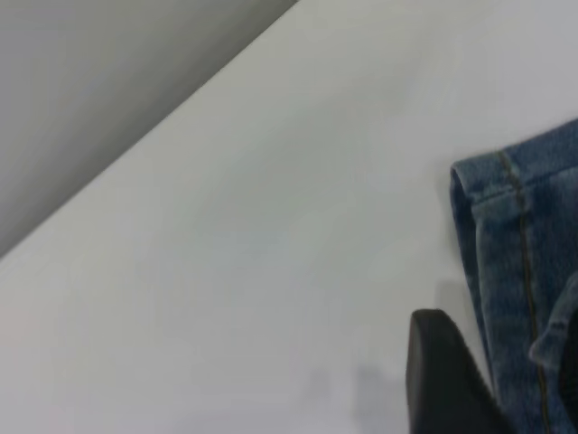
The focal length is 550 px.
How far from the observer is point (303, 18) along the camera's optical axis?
0.791 feet

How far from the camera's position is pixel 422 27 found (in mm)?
215

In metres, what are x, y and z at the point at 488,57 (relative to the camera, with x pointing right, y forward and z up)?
(0.070, 0.202, 0.060)

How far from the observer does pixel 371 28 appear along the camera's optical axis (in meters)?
0.23

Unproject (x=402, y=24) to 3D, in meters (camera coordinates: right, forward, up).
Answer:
(0.042, 0.219, 0.078)

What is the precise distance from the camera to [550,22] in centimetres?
19.5

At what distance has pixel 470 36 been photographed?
0.676 ft

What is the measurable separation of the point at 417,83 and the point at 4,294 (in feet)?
0.79

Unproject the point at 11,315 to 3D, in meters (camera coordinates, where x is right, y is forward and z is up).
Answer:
(-0.151, 0.298, -0.049)

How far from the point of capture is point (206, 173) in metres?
0.25

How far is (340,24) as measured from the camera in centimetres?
23.2

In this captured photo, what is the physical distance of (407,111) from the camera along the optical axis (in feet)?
0.70

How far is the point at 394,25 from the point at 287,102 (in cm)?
5.3

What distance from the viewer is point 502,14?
20.1 cm
